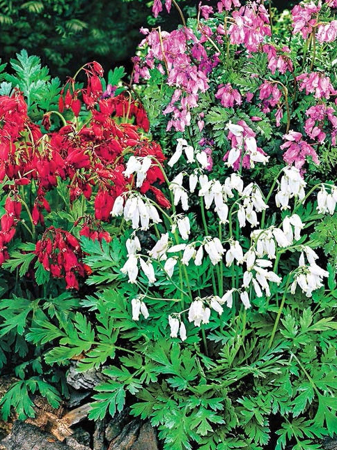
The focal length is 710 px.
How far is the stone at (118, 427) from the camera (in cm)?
429.7
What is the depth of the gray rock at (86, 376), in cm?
435.2
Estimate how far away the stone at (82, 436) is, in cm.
433.2
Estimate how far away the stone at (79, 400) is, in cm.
448.0
